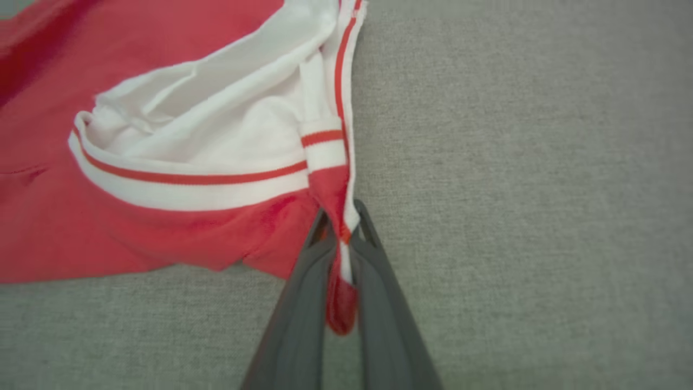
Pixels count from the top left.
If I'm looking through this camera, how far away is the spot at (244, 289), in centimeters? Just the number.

11.1

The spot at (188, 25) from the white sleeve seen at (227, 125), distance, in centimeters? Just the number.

9.9

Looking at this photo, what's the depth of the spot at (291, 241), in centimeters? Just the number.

10.6

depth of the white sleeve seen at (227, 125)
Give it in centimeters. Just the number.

11.9

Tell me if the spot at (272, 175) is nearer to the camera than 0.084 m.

no

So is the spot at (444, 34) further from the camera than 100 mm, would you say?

yes

